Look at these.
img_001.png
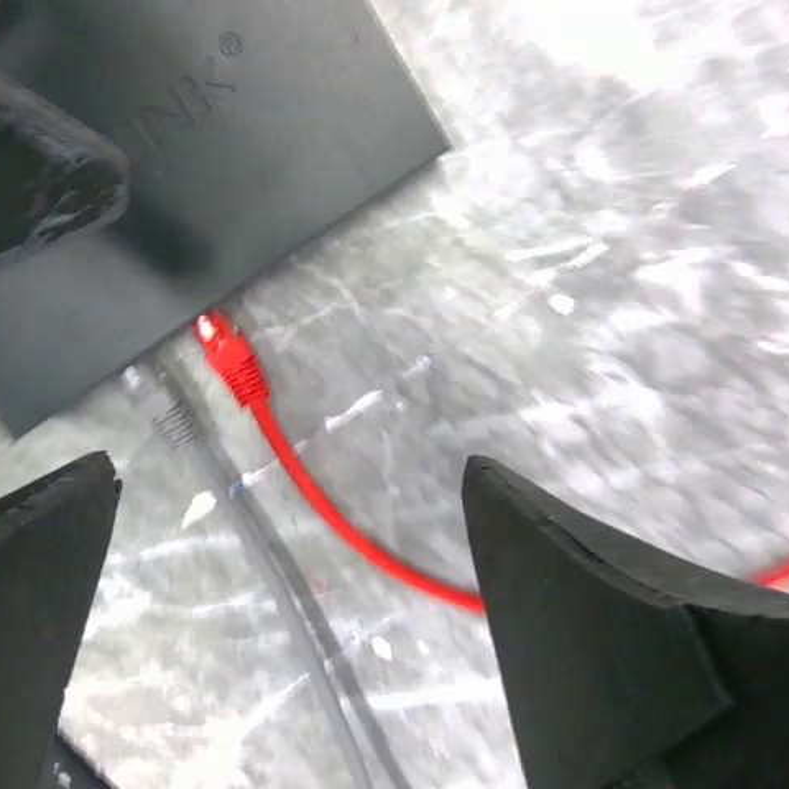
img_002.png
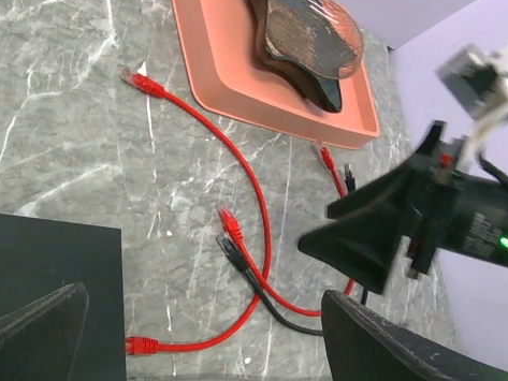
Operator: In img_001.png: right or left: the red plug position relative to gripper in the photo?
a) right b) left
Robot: b
